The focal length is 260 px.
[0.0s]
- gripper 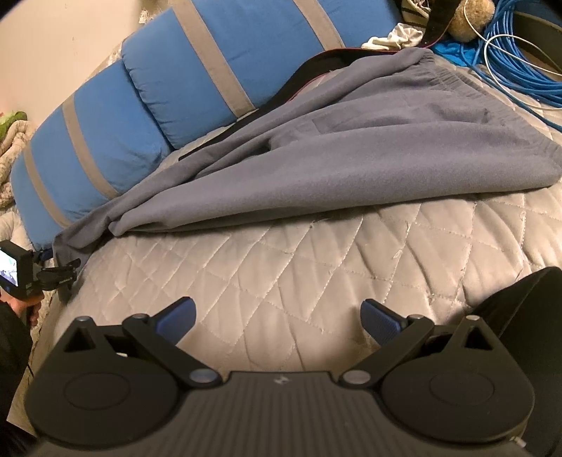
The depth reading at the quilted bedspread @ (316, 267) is 8.0 inches.
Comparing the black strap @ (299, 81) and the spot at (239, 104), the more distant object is the spot at (239, 104).
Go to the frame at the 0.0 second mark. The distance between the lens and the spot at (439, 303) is 5.4 inches.
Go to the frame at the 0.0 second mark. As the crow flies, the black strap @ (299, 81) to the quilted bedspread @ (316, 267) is 14.4 inches.
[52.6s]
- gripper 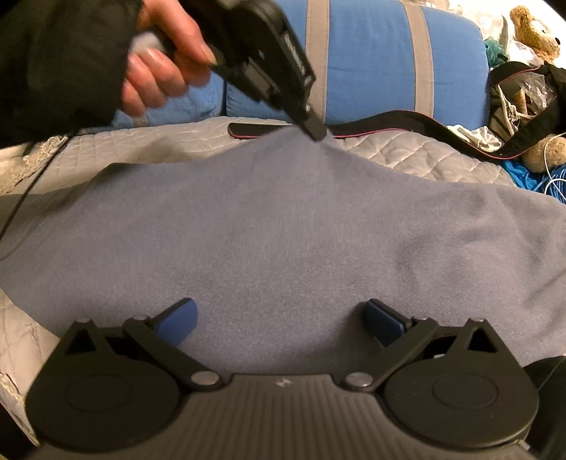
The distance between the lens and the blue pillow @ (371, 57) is 15.7 inches.
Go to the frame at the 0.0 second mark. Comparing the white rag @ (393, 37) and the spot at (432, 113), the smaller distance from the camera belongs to the spot at (432, 113).
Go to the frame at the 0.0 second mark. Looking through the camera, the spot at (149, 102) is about 18.3 inches away.
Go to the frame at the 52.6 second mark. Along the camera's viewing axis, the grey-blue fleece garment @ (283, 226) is 7.5 inches out.
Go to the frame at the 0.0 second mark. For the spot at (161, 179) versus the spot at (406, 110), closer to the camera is the spot at (406, 110).
